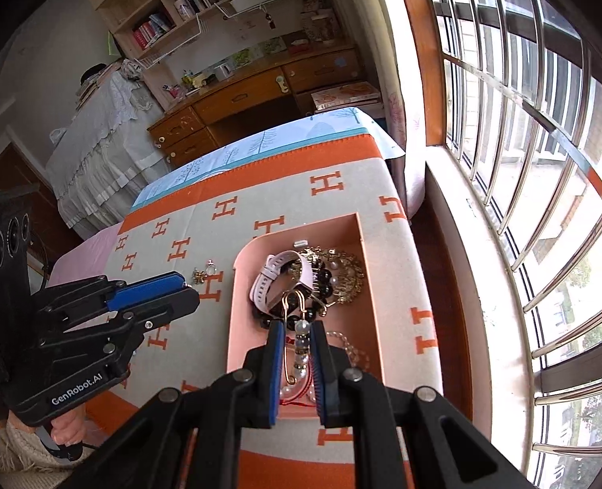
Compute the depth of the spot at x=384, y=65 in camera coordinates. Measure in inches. 20 in
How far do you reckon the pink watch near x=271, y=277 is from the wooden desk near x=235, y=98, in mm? 1099 mm
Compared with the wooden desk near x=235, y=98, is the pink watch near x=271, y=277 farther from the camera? no
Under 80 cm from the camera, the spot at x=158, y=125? no
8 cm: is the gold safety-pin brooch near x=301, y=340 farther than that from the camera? yes
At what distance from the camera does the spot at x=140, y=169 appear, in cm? 120 cm
